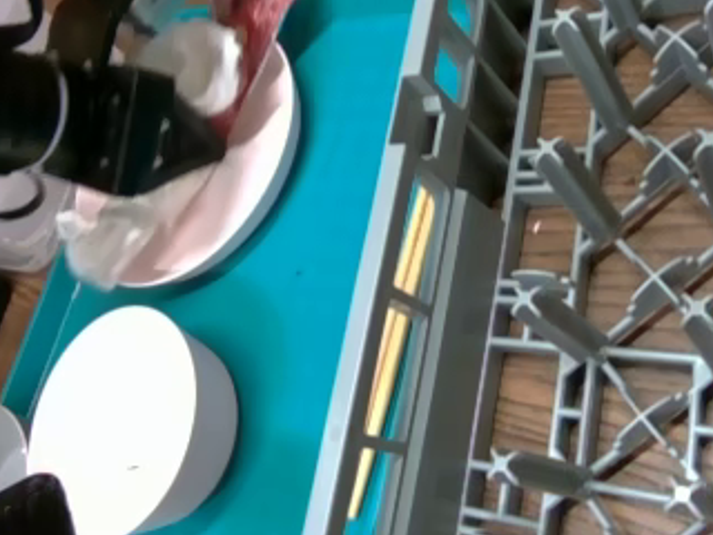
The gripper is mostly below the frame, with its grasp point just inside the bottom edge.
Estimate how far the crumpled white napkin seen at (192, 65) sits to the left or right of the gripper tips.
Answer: Left by 13.1 cm.
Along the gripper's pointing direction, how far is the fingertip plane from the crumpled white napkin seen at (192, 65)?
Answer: 35.1 cm.
